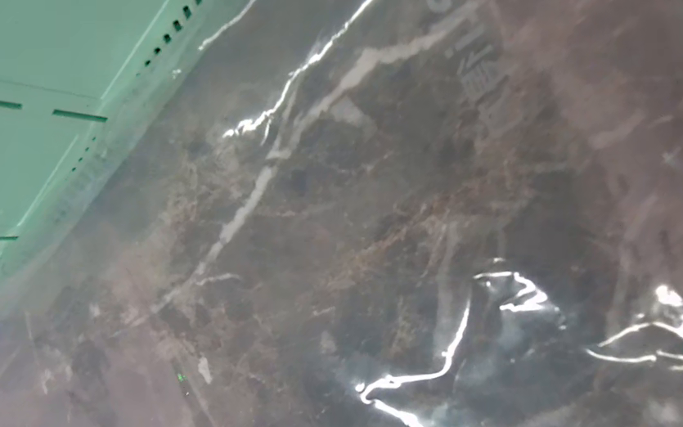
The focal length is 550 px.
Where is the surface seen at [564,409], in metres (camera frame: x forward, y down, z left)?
(0.154, 0.055, -0.067)

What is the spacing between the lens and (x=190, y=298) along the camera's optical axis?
0.788 ft

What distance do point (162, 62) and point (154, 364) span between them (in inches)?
4.87

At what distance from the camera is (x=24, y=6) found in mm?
176

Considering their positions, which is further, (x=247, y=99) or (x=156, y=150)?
(x=156, y=150)

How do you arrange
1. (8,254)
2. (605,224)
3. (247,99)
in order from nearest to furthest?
(605,224) < (247,99) < (8,254)

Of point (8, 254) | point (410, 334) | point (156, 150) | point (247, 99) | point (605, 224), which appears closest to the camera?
point (605, 224)

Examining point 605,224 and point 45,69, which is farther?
point 45,69

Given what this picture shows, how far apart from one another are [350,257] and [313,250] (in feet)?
0.053

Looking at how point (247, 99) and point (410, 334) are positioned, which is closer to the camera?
point (410, 334)

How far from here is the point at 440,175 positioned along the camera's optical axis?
6.93 inches

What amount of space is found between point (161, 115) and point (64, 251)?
3.78 inches

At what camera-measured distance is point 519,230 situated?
16.2cm

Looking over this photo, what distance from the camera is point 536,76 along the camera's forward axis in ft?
0.524

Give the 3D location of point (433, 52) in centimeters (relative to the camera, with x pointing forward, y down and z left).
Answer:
(17.7, -4.5, -2.9)

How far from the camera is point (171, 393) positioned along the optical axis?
0.250m

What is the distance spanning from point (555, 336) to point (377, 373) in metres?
0.064

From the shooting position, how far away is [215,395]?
23.5 centimetres

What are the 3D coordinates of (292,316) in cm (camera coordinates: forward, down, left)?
(21.0, 3.8, 1.8)

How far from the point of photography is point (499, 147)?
6.52 inches

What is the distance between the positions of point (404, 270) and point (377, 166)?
3.4cm

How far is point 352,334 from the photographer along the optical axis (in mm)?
195

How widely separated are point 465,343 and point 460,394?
0.016 meters
